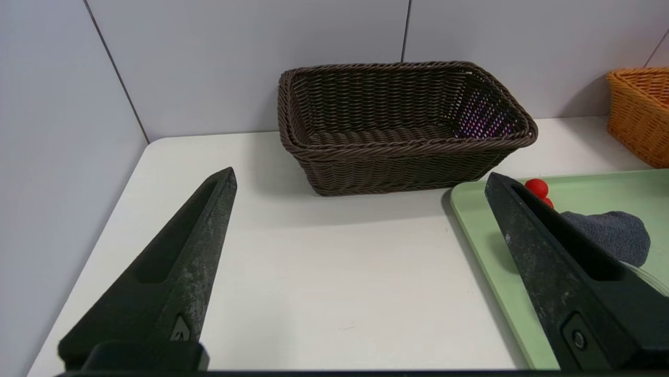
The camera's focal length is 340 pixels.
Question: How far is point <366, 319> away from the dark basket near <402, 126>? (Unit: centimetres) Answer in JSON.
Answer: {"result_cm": 32.6}

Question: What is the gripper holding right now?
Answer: Nothing, it is open and empty

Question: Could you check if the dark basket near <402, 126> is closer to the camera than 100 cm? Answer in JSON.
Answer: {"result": true}

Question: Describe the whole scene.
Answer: A white table stands against pale panelled walls, with a dark brown woven basket at the back and part of an orange-brown one at the right edge. A light green tray on the right holds a dark grey cloth-like item and something small and red. Two black gripper fingers reach in from the bottom of the view.

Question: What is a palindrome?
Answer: A palindrome is a word or phrase that reads the same forwards and backwards, such as "level".

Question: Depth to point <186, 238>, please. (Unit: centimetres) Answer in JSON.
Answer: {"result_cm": 8.4}

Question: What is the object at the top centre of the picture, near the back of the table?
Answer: A dark brown woven basket

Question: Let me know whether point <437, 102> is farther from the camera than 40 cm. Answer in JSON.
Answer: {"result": true}

